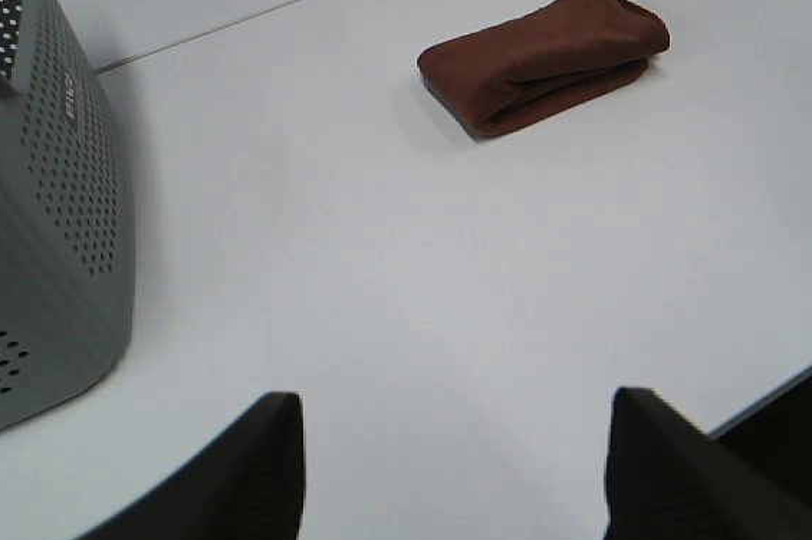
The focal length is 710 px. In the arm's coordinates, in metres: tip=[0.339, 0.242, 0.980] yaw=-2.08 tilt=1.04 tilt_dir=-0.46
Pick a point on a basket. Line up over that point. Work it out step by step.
Basket: pixel (53, 227)
Where the gripper would land: below the picture
Offset right in the picture ≈ -0.223 m
Offset up in the picture ≈ 0.198 m
Picture right, in the arm's axes = (cos(yaw), sin(yaw)) = (cos(-2.08), sin(-2.08)) = (-0.487, -0.873)
Picture up, in the arm's axes = (-sin(yaw), cos(yaw)) = (0.873, -0.487)
Move = offset right × picture right + offset up × picture up = -0.223 × (-0.487, -0.873) + 0.198 × (0.873, -0.487) = (0.281, 0.098) m
Goal = tip + move = (0.339, 0.242) + (0.281, 0.098) = (0.620, 0.340) m
Distance to move = √(0.281² + 0.098²) = 0.298 m
Lined up already (within 0.02 m)? 0.298 ≥ 0.02, so no
